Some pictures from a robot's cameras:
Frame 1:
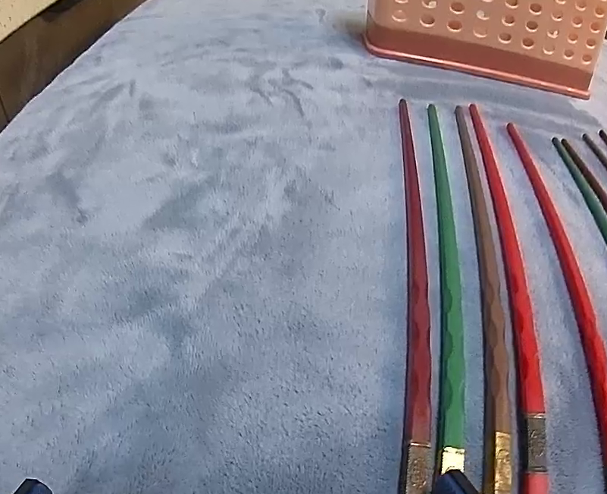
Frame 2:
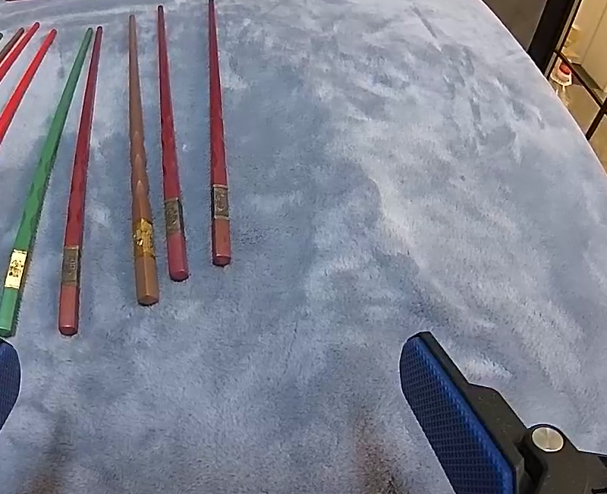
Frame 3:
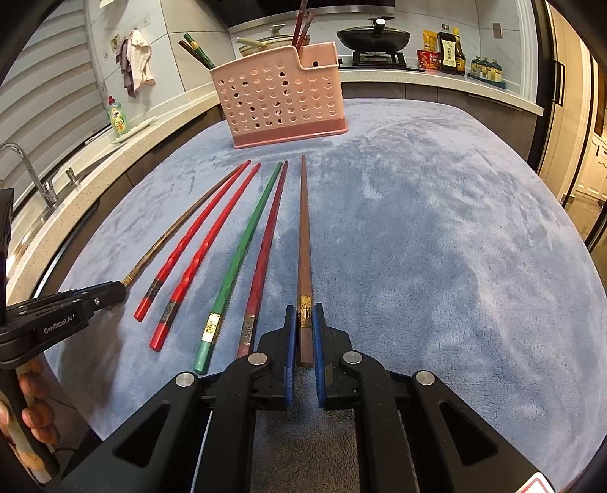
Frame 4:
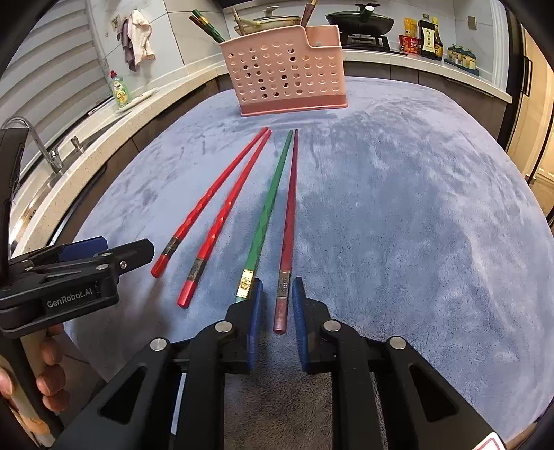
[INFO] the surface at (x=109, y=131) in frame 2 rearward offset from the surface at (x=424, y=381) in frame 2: 12.3 cm
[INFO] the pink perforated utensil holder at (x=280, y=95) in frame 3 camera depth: 26.9 cm
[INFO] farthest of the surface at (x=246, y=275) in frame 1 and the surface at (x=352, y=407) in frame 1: The surface at (x=246, y=275) in frame 1
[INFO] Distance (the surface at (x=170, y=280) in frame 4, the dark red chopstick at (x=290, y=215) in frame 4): 10.9 cm
